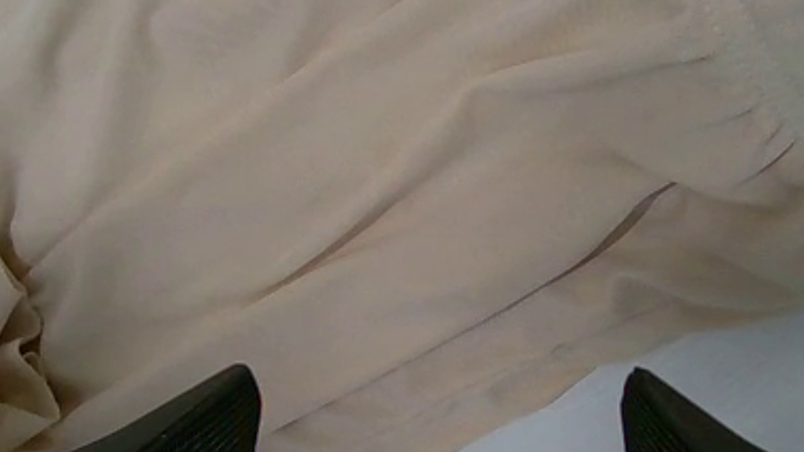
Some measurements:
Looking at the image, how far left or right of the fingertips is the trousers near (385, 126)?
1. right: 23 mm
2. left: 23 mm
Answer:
2
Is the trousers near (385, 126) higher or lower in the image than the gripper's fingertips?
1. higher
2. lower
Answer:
1
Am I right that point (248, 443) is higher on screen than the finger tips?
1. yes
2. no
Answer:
2
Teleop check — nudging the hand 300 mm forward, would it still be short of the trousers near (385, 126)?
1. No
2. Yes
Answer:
1
